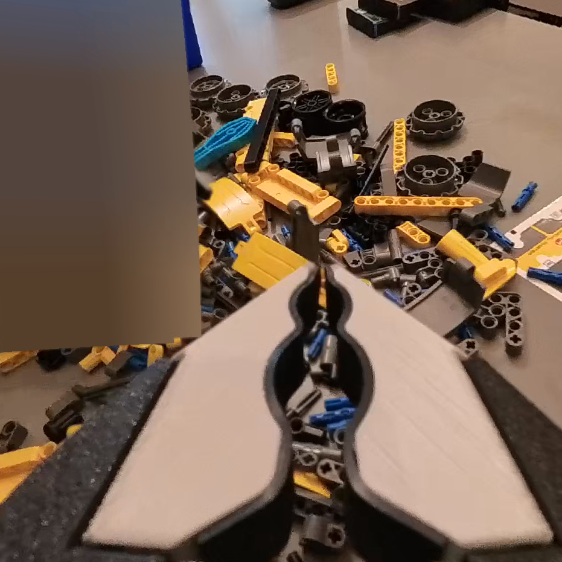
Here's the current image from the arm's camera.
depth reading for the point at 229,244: 298 mm
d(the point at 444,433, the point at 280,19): 577 mm
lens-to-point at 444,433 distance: 76 mm
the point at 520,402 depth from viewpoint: 81 mm
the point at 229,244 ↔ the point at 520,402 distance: 233 mm
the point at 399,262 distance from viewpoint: 257 mm
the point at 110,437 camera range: 81 mm
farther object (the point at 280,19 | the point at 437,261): the point at 280,19
